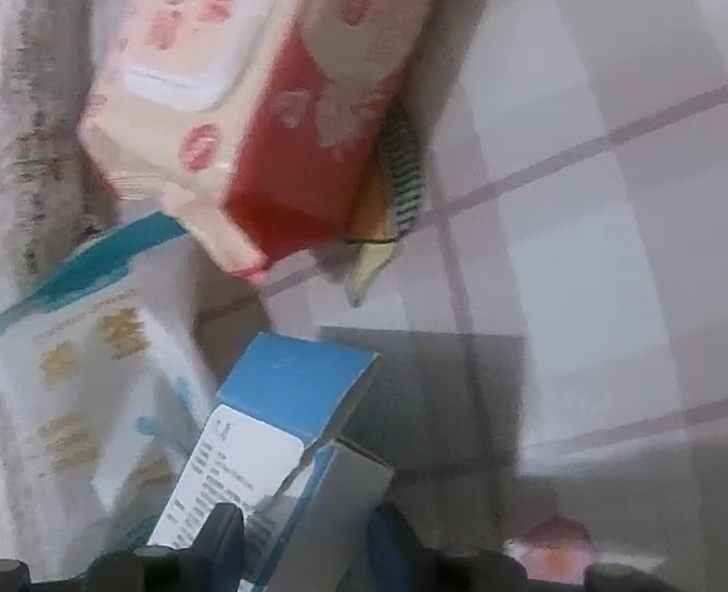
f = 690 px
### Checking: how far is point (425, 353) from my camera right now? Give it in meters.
0.200 m.

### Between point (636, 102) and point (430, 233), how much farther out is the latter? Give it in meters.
0.036 m.

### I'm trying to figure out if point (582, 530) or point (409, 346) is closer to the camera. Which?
Point (582, 530).

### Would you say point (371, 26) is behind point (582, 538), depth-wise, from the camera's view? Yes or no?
Yes.

